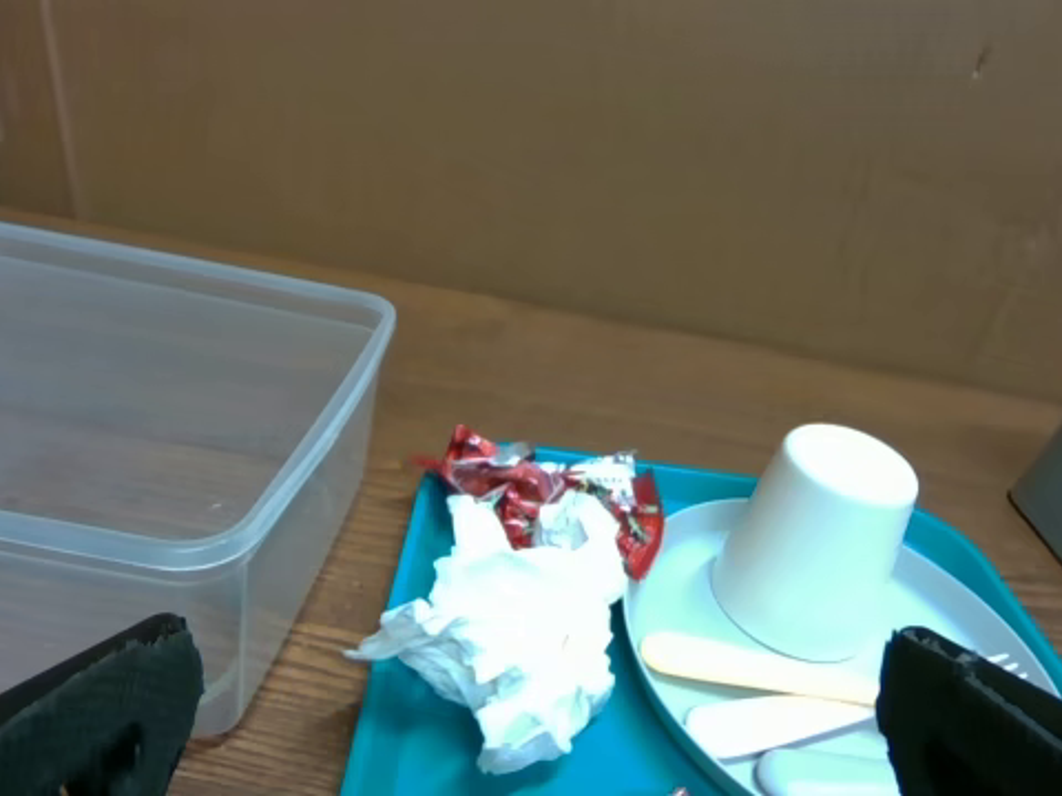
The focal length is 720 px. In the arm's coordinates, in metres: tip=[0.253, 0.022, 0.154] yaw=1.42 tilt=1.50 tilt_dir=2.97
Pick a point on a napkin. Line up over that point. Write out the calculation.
Napkin: pixel (505, 631)
Where the gripper would land: below the picture
Gap right in the picture ≈ 0.010 m
Gap up in the picture ≈ 0.108 m
Picture right, in the arm's axes = (cos(yaw), sin(yaw)) = (cos(1.42), sin(1.42)) = (0.150, 0.989)
Picture up, in the arm's axes = (-sin(yaw), cos(yaw)) = (-0.989, 0.150)
Move = gap right × picture right + gap up × picture up = 0.010 × (0.150, 0.989) + 0.108 × (-0.989, 0.150) = (-0.105, 0.026) m
Target = tip + move = (0.253, 0.022) + (-0.105, 0.026) = (0.148, 0.048) m
Length of the move = √((-0.105)² + 0.026²) = 0.108 m
Lined up before the move (within 0.02 m)? 0.108 ≥ 0.02, so no
